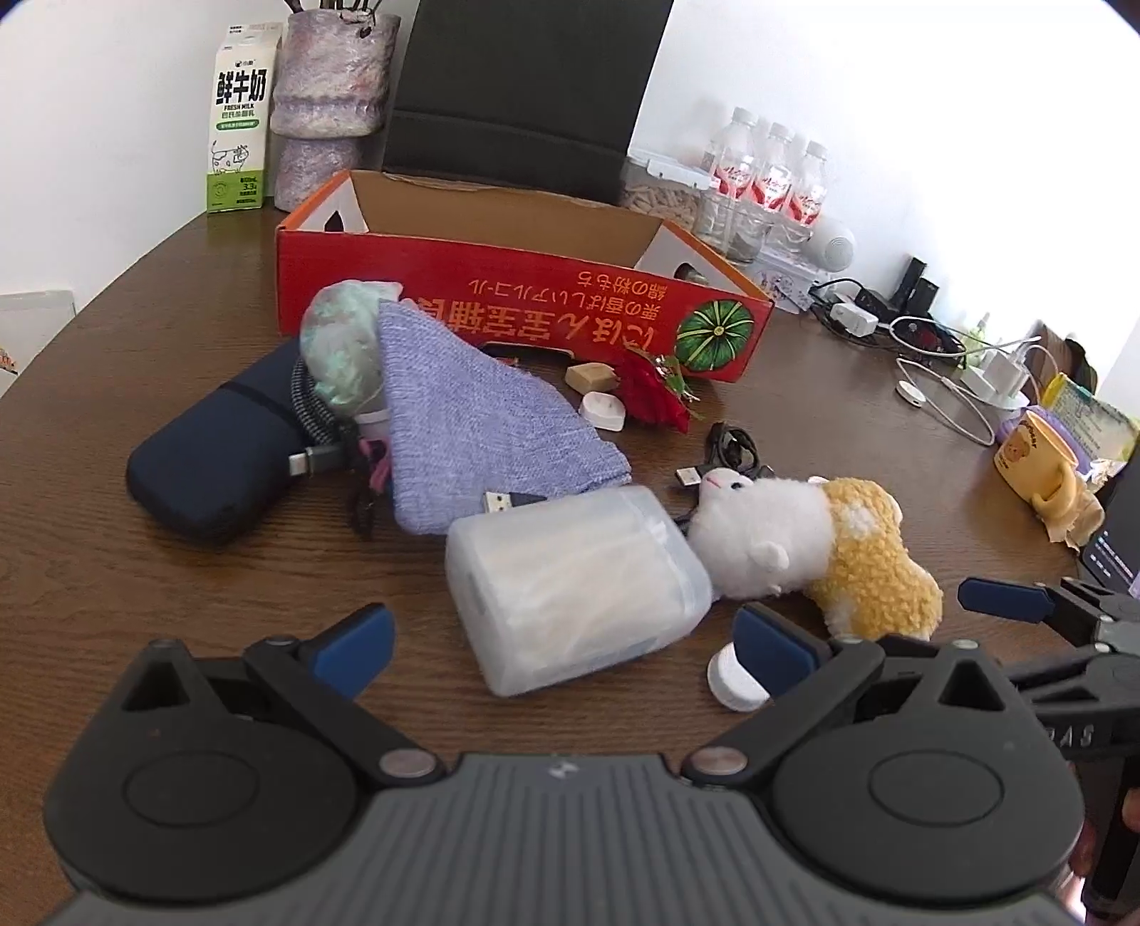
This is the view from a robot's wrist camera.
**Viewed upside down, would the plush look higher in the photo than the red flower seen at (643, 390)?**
yes

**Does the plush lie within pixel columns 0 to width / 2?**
no

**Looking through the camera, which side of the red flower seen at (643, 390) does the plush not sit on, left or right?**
left

